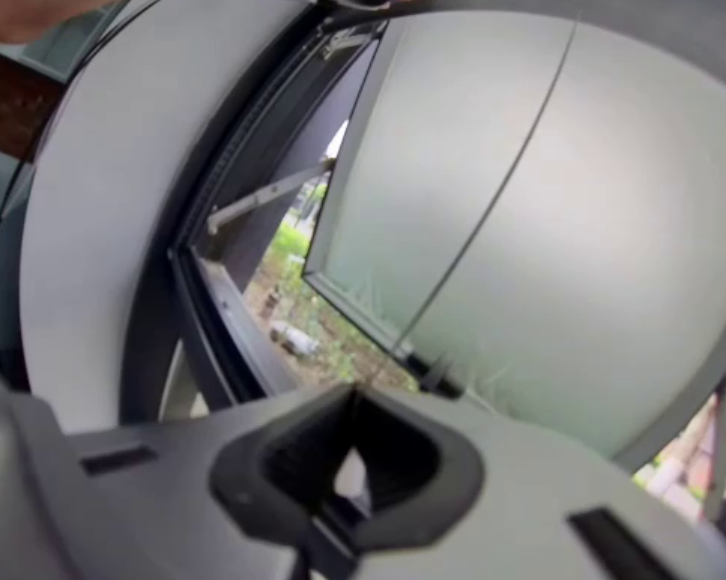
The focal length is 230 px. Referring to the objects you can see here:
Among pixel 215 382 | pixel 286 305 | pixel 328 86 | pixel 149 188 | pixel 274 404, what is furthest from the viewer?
pixel 286 305

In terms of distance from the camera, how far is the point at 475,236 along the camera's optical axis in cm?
34.9

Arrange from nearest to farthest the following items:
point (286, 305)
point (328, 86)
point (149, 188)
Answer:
1. point (149, 188)
2. point (328, 86)
3. point (286, 305)

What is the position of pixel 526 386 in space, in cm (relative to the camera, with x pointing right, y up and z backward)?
(27.0, -16.2, -31.8)

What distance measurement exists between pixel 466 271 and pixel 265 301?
2.094m

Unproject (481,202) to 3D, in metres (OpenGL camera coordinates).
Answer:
(0.197, 0.142, -0.334)

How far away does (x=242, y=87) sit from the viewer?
0.905ft

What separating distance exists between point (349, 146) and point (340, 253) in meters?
0.250

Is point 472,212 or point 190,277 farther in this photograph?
point 472,212

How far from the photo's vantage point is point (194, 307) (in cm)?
24.6

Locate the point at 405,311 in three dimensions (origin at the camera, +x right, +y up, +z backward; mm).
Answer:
(84, -44, -447)

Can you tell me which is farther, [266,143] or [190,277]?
[266,143]

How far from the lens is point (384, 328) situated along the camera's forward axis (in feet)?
1.556

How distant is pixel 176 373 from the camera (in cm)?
47.5

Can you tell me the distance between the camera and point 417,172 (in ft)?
1.295

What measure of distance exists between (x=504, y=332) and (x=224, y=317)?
40.7 centimetres

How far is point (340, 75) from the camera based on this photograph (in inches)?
14.56

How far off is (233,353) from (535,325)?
16.30 inches

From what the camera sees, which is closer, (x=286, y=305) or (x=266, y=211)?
(x=266, y=211)

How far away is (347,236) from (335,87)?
0.343m

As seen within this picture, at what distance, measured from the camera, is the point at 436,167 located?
0.370 metres

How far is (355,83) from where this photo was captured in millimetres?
407

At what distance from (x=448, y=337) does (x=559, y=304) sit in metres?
0.191
